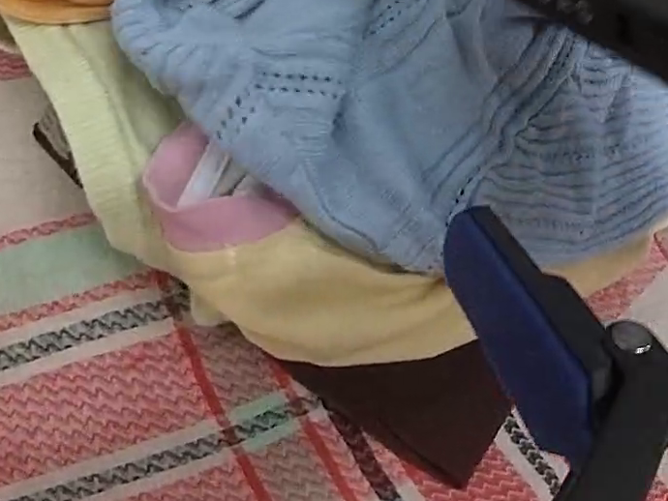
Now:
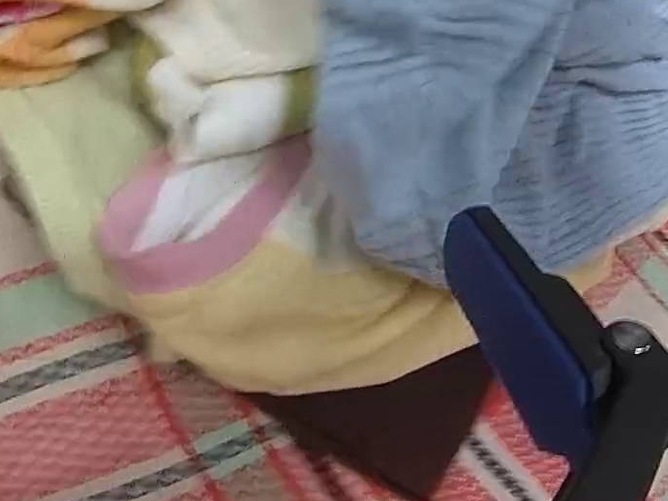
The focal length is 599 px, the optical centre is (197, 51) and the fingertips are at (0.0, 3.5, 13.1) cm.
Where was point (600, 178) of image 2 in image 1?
[646, 159]
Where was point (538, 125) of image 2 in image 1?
[592, 99]
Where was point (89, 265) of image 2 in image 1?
[127, 218]
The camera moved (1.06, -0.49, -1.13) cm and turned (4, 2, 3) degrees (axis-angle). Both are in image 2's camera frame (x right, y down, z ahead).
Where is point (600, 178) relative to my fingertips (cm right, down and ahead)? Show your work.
Match in image 1: (646, 159)
Lens distortion: too large to triangulate
Estimated depth ~ 19.5 cm
Right of the camera ~ 16.1 cm
Down from the camera ~ 5.1 cm
From the fingertips = (right, down, depth) - fingertips = (16.1, 5.1, 19.5) - (0.0, 3.5, 13.1) = (16.1, 1.6, 6.4) cm
Would the fingertips close on that exact spot? no
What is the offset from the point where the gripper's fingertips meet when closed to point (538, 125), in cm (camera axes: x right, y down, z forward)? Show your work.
Match in image 1: (592, 99)
Lens distortion: too large to triangulate
Estimated depth ~ 20.6 cm
Right of the camera ~ 13.4 cm
Down from the camera ~ 2.9 cm
From the fingertips = (right, down, depth) - fingertips = (13.4, 2.9, 20.6) - (0.0, 3.5, 13.1) = (13.4, -0.6, 7.5) cm
Would the fingertips close on that exact spot? no
